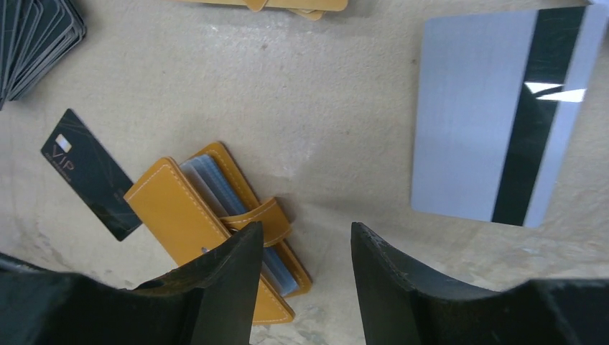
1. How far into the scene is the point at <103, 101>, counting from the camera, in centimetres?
It's 18.7 cm away.
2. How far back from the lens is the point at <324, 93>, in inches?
Depth: 5.7 in.
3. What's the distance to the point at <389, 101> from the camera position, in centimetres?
Approximately 13.8 cm.
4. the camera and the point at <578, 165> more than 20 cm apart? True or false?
False.
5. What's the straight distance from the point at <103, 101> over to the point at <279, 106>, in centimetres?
Around 11.6 cm.
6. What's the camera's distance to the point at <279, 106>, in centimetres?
Looks like 15.5 cm.
